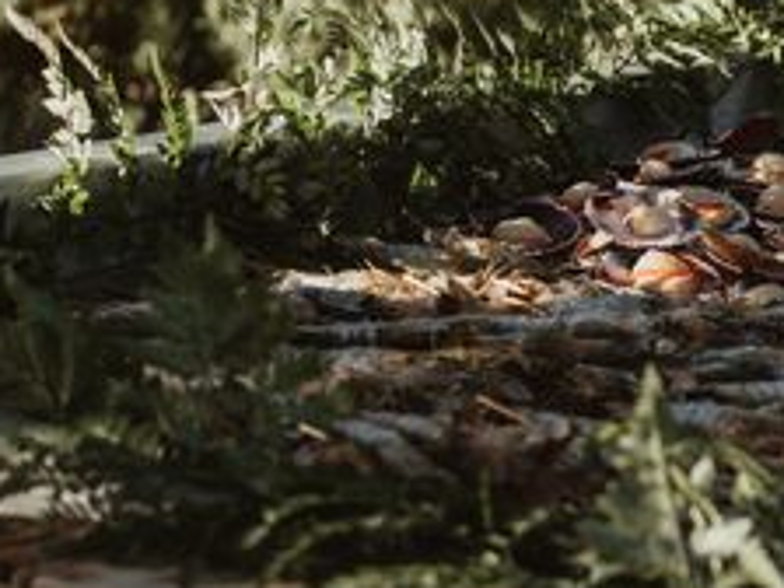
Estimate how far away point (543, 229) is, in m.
4.879
